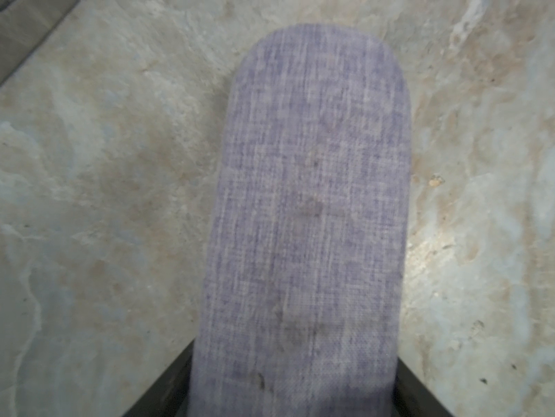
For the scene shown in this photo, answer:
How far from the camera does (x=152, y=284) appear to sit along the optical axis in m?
0.10

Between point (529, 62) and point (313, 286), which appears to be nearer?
point (313, 286)

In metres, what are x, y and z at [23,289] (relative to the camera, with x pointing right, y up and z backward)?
(-0.107, -0.032, -0.103)

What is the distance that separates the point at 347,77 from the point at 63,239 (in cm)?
12.7

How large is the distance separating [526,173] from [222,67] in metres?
0.14

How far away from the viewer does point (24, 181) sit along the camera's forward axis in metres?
0.11

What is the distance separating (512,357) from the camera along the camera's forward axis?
0.301ft

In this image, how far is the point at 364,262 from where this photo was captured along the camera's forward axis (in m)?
0.07

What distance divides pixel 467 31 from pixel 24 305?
0.22 m

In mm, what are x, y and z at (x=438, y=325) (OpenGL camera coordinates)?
(68, -46, -94)

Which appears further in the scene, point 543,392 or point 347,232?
point 543,392

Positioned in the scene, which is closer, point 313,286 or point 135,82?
point 313,286

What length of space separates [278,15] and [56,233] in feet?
0.42

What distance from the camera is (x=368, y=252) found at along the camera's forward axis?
7.0 cm

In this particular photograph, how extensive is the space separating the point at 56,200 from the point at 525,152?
20.3cm

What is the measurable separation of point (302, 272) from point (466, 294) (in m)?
0.08

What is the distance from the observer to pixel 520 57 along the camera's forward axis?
98 mm

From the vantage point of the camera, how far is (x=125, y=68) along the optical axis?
0.348ft

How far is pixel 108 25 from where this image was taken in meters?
0.11

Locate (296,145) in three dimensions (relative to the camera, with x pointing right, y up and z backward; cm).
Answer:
(0.6, 1.7, -7.0)

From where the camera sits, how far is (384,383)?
7.0cm
